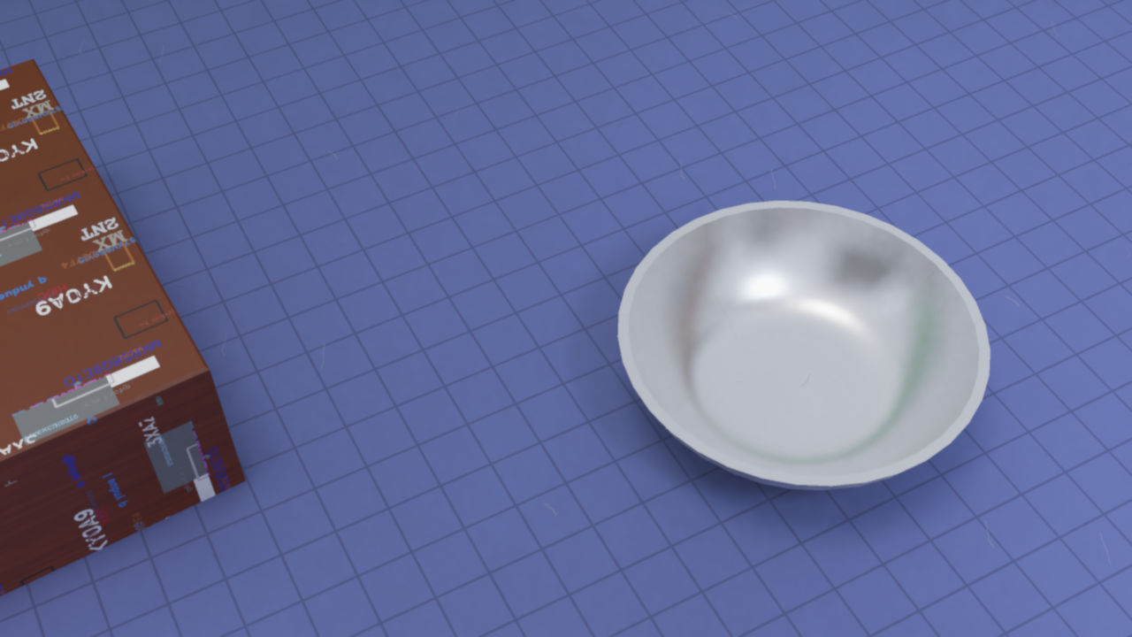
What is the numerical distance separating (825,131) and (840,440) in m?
0.137

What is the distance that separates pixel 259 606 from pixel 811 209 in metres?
0.200

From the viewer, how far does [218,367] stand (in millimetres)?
425

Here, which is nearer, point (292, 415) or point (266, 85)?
point (292, 415)

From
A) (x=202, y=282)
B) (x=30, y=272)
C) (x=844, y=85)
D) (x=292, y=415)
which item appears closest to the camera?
(x=30, y=272)

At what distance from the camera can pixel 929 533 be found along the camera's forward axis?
0.386 metres

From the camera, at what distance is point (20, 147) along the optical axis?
1.352ft

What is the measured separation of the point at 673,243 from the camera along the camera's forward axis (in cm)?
41.9

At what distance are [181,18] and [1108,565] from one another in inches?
15.03

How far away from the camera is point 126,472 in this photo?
0.368m

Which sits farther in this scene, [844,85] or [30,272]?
[844,85]

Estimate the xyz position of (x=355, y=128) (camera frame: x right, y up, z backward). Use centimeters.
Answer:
(-7.5, 6.7, -49.5)

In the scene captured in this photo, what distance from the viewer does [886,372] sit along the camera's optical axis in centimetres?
41.7

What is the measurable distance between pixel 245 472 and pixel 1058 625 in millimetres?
227

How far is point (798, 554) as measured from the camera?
382 millimetres

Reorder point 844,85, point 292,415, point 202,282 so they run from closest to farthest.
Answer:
point 292,415, point 202,282, point 844,85

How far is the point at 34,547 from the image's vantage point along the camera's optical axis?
368 millimetres

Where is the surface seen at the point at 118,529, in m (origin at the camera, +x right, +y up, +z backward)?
(-0.122, -0.058, -0.382)

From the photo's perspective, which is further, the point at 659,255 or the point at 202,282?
the point at 202,282

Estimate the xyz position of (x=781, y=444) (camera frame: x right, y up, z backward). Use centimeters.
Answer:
(6.2, -3.6, -40.1)

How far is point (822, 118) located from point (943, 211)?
5.9cm

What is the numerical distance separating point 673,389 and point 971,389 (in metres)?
0.083

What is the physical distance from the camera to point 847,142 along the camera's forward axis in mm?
489
